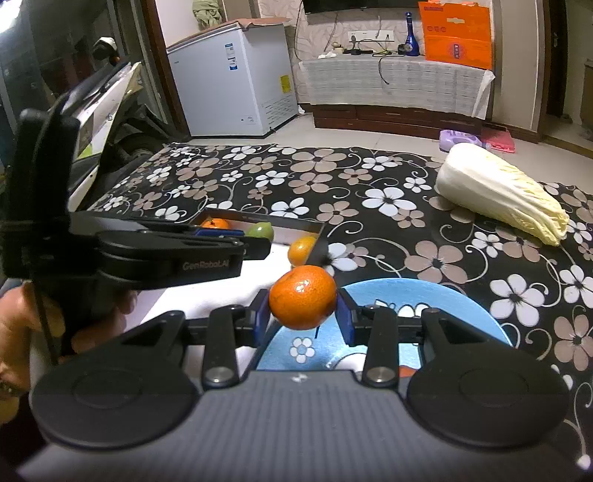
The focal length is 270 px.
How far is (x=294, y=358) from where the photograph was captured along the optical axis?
0.210 m

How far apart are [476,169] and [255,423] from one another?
0.354m

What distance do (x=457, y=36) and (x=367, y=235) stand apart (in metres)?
1.512

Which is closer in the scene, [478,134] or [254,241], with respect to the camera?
[254,241]

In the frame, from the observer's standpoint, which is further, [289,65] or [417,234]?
[289,65]

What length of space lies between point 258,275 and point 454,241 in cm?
23.9

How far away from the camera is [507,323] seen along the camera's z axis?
20.3cm

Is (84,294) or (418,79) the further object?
(418,79)

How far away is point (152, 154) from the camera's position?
1.315m

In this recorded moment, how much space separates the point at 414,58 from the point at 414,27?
0.291 metres

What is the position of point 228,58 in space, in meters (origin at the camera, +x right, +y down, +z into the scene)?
(-0.496, -1.158, 1.572)

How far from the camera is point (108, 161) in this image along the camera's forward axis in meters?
1.046

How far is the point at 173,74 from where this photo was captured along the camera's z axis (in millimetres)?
1860

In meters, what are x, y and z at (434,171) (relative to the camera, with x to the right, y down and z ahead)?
(0.229, -0.096, 0.426)

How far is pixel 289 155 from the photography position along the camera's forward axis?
21.61 inches

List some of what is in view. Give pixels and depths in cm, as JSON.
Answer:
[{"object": "blue plate", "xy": [463, 307], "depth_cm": 20.1}, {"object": "orange", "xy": [302, 298], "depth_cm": 12.5}]

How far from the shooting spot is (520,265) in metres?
0.247

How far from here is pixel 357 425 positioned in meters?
0.042
